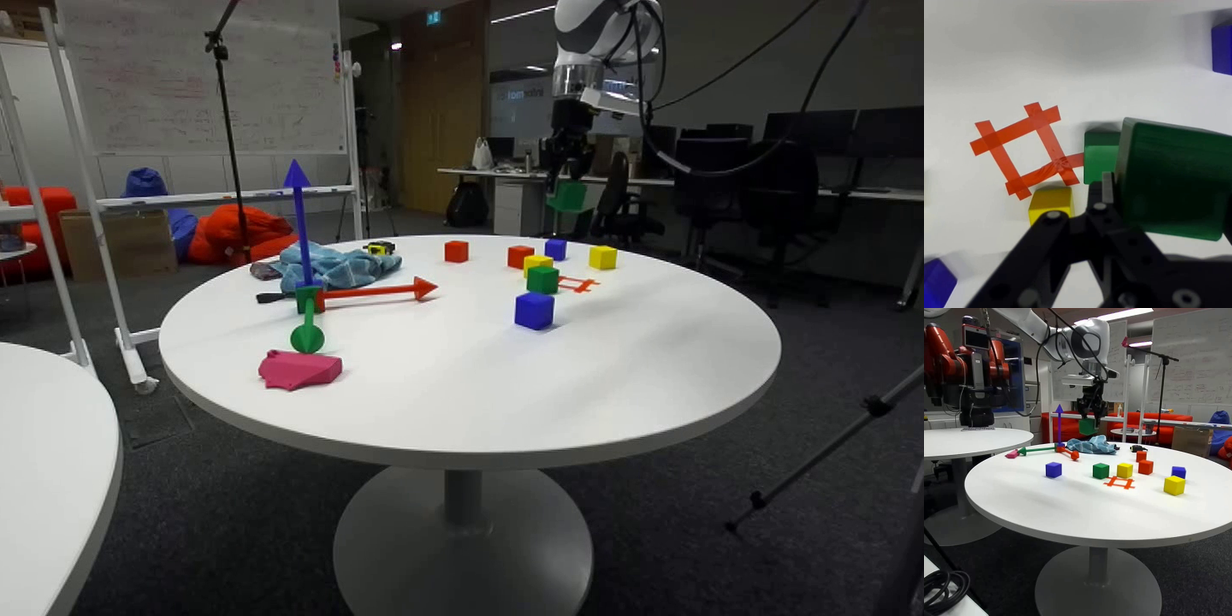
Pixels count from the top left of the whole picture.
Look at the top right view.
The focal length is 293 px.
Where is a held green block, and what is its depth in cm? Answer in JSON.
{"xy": [1180, 180], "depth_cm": 13.6}
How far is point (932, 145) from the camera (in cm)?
35.6
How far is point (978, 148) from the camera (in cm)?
36.1
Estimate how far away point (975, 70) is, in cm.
33.0
